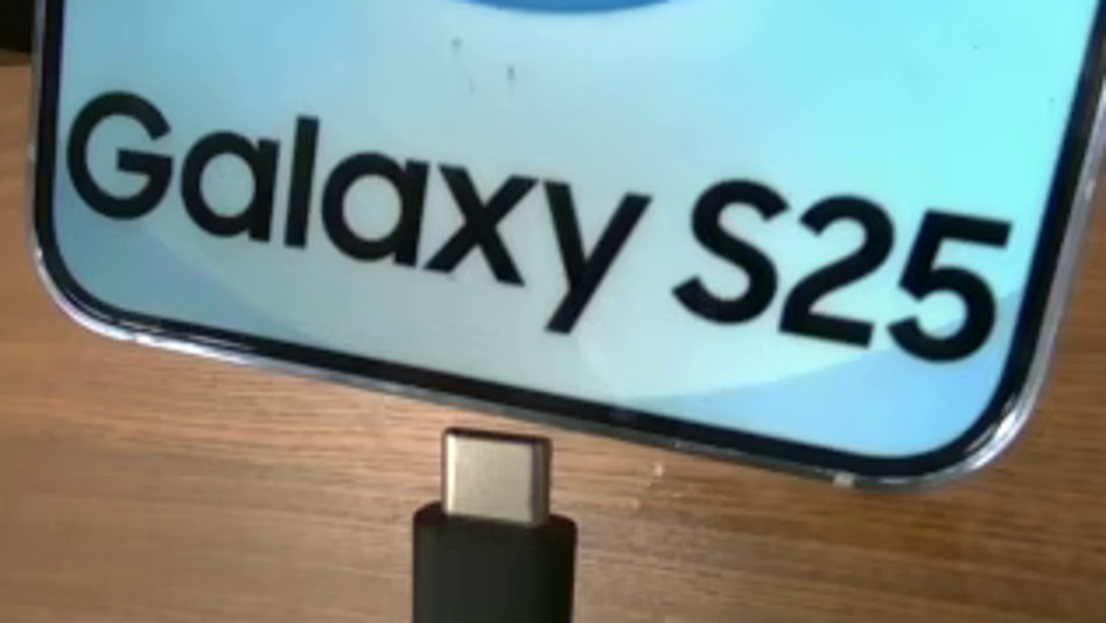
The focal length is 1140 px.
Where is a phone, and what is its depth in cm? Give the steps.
Pixel: (579, 120)
Endpoints: (36, 152), (1100, 152)
Apparent span = 1100 - 36 = 1064 px
Real span ~ 7.0 cm
Depth = focal length * real span / apparent span = 1140 * 7.0 / 1064 = 7.5 cm
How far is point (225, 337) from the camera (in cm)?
8.1
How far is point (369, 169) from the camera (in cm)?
7.6
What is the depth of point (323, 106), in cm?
7.7
